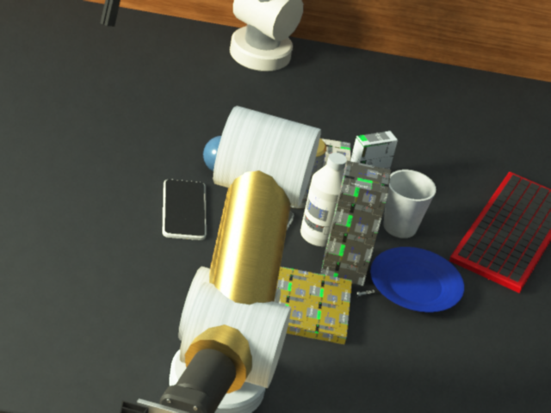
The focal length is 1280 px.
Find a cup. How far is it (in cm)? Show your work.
Position in the image: (407, 202)
Edges: (403, 238), (414, 171)
Apparent size = sqrt((414 - 403)^2 + (238 - 171)^2) = 68 px
Physical size: about 11.6 cm
Depth = focal length * physical size / apparent size = 1280 * 11.6 / 68 = 218.4 cm
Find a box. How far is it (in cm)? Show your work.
Position in the image: (355, 221)
Edges: (333, 217), (378, 228)
Apparent size = sqrt((378 - 333)^2 + (228 - 217)^2) = 46 px
Physical size: about 7.4 cm
Depth = focal length * physical size / apparent size = 1280 * 7.4 / 46 = 205.9 cm
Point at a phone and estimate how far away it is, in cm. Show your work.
Position in the image: (184, 209)
Edges: (164, 209), (205, 209)
Apparent size = 205 - 164 = 41 px
Physical size: about 7.1 cm
Depth = focal length * physical size / apparent size = 1280 * 7.1 / 41 = 221.7 cm
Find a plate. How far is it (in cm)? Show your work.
Position in the image: (417, 279)
Edges: (372, 264), (462, 294)
Apparent size = sqrt((462 - 372)^2 + (294 - 264)^2) = 95 px
Physical size: about 15.7 cm
Depth = focal length * physical size / apparent size = 1280 * 15.7 / 95 = 211.5 cm
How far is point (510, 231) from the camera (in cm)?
226.4
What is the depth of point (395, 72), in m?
2.638
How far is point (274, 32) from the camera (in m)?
2.502
